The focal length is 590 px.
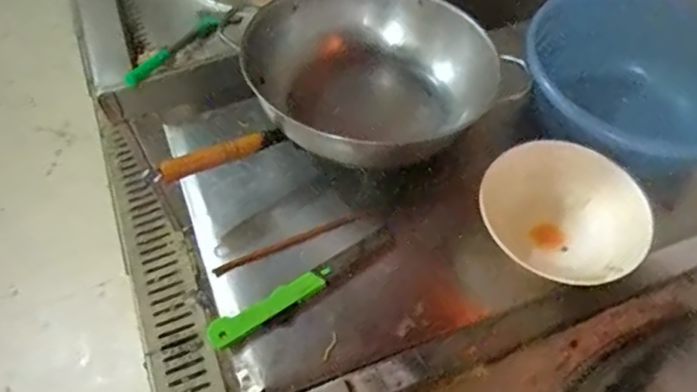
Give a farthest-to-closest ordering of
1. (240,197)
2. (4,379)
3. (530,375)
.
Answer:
(4,379) > (240,197) > (530,375)

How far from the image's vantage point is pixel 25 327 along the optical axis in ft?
5.270

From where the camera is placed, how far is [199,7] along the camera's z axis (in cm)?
128.8

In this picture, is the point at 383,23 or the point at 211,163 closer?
the point at 211,163

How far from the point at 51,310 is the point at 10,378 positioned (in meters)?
0.204

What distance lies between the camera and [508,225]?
0.838 metres

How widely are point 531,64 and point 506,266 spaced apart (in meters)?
0.292

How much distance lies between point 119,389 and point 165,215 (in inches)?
20.13

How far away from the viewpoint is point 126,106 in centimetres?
118.7

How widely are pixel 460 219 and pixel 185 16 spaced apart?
0.831 m

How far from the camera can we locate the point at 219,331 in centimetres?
74.0

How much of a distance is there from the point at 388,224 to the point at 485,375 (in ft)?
0.761

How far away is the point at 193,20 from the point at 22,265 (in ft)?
3.431

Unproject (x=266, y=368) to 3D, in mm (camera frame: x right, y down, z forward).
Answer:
(-102, 213, 728)

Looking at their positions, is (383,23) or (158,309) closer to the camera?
(383,23)

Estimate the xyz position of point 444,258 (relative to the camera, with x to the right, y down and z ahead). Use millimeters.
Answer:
(127, 83, 786)

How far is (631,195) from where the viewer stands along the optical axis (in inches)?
30.94

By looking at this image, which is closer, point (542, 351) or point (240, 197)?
point (542, 351)

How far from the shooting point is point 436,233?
0.799 m

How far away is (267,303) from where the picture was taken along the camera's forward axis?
76.8 cm

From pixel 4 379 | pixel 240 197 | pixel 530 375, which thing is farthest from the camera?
pixel 4 379

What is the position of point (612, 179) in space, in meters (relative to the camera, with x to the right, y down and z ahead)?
(0.354, -0.022, 0.802)

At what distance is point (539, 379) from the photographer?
2.500 ft
